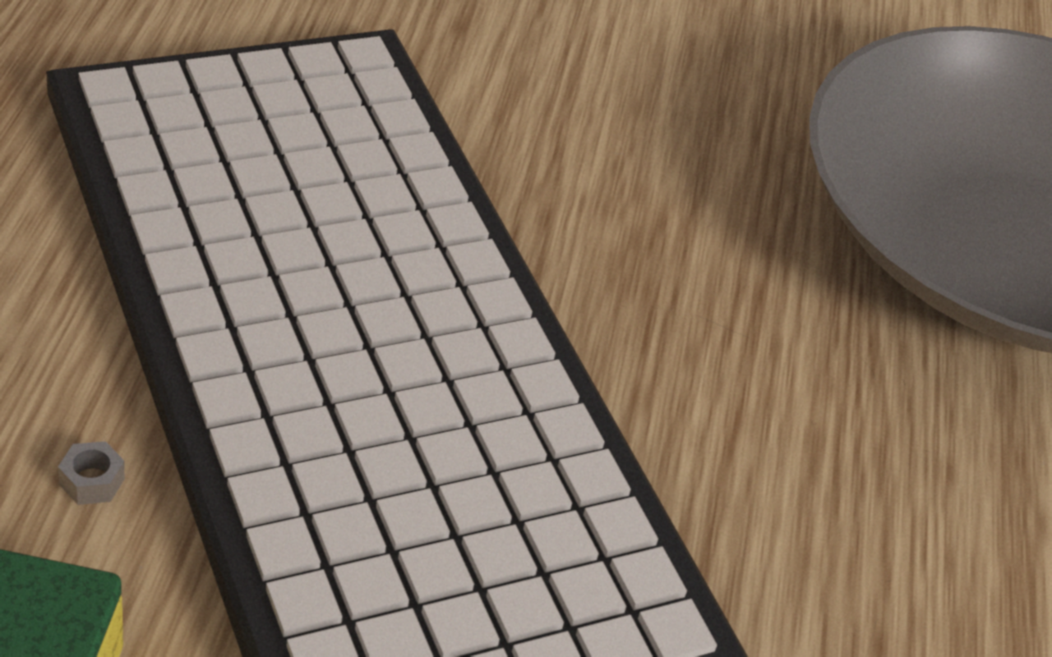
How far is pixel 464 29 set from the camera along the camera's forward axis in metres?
0.696

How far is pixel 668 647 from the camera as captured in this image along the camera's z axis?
18.89 inches

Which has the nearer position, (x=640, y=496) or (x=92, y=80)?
(x=640, y=496)

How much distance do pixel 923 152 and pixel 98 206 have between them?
0.307 metres

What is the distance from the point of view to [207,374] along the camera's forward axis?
52.7 centimetres

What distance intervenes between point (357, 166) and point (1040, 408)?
0.801ft

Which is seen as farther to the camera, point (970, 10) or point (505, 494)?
point (970, 10)

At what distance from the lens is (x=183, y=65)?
2.074 feet

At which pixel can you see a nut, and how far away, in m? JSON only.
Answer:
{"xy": [91, 460], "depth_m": 0.513}

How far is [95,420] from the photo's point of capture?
1.735 ft

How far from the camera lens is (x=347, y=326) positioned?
0.548 meters

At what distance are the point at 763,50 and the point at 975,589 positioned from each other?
0.880 ft

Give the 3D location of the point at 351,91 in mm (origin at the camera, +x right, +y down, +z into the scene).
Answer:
(-62, -85, 631)

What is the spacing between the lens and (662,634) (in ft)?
1.583

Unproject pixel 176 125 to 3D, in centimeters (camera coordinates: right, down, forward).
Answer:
(-11.9, -6.9, 60.4)

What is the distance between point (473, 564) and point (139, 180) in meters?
0.184

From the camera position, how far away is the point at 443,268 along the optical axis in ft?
1.878
